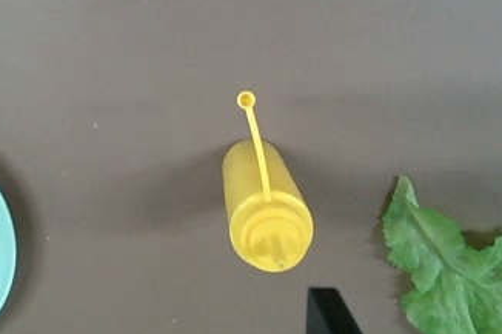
For a loop over y counting down from height-1 in top-left-origin pixel coordinates, which is reached first, the yellow squeeze bottle at (265, 208) or the lettuce leaf?
(A) the lettuce leaf (B) the yellow squeeze bottle
A

If only the lettuce leaf can be moved, which way, right or left, should it go in the camera image to line up with the gripper?
(A) left (B) right
A

To carry the yellow squeeze bottle at (265, 208) over to the lettuce leaf, should the arm head toward the right side of the frame?
(A) yes (B) no
A

If the picture loses rows of pixels from its top, does the lettuce leaf outlast the yellow squeeze bottle at (265, 208)?
(A) yes (B) no
A

